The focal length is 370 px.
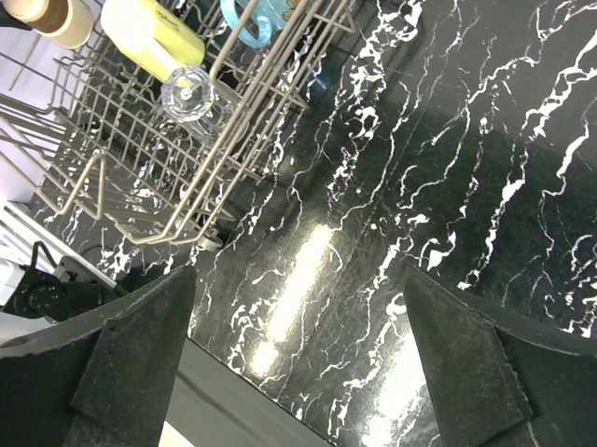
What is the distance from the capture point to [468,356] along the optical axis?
93 millimetres

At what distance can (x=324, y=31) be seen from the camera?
50.5 cm

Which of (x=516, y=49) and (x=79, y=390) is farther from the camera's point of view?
(x=516, y=49)

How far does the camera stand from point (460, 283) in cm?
40.5

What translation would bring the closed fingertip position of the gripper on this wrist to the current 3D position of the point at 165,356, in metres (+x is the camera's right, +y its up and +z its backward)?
(-0.042, -0.022, 0.032)

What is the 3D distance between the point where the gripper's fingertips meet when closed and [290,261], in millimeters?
334

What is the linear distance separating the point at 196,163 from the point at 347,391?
38.3cm

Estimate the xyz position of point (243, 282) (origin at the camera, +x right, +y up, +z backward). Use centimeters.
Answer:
(-8.0, -7.6, -50.3)

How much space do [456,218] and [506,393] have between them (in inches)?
14.42

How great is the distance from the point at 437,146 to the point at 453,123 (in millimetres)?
33

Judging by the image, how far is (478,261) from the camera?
401 mm

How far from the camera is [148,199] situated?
582mm

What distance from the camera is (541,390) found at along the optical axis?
0.210 feet

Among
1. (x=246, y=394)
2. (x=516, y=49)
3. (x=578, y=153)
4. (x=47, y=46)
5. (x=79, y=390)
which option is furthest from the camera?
(x=47, y=46)

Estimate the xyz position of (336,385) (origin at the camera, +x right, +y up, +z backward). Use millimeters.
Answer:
(41, -192, -442)

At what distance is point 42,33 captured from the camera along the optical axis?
1.625ft

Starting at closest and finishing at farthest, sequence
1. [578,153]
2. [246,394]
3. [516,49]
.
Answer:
[578,153], [516,49], [246,394]

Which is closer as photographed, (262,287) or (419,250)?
(419,250)

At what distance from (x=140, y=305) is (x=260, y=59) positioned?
50.7cm

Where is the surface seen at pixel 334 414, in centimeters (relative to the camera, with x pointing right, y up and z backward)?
(3.9, -22.7, -43.9)

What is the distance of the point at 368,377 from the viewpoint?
0.429 metres

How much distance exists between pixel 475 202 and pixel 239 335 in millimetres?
342

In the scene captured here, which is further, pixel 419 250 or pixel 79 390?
pixel 419 250

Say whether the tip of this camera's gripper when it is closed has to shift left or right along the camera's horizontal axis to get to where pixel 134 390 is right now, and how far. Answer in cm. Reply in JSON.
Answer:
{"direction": "left", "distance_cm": 4.3}

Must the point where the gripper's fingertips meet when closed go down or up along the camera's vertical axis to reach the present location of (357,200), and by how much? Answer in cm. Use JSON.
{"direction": "up", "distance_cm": 5.3}

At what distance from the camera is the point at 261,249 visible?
49.9cm

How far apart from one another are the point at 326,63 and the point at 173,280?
0.448m
